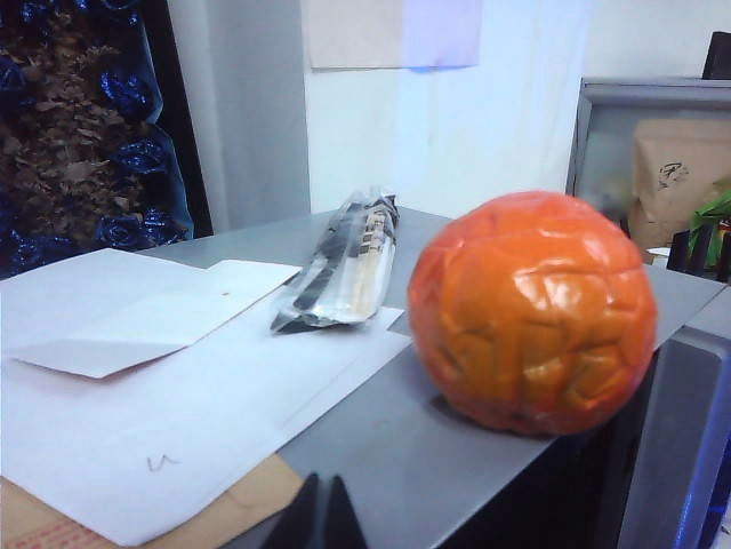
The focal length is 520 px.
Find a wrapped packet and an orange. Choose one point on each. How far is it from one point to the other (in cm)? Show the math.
Wrapped packet: pixel (342, 262), depth ≈ 29.7 cm
Orange: pixel (531, 311), depth ≈ 13.6 cm
Offset in the image plane ≈ 6.2 cm
Depth offset = 29.7 - 13.6 = 16.1 cm
Total distance = sqrt(offset in the image plane^2 + depth offset^2) = sqrt(6.2^2 + 16.1^2) = 17.3 cm
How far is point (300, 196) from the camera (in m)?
0.58
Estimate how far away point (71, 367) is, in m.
0.19
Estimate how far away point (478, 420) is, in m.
0.17
